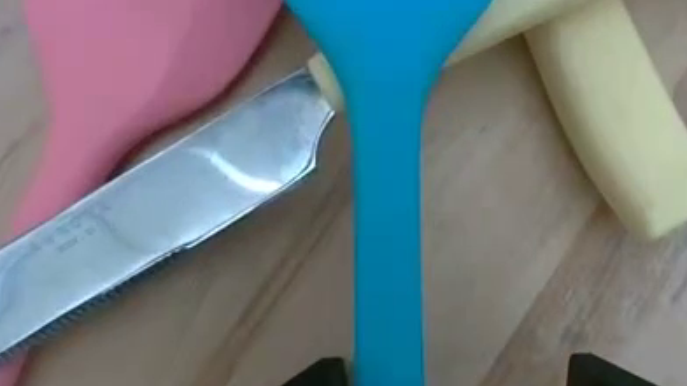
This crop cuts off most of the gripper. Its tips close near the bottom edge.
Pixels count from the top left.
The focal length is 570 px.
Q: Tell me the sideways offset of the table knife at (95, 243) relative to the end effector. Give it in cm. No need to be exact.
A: Roughly 5 centimeters to the left for the table knife at (95, 243).
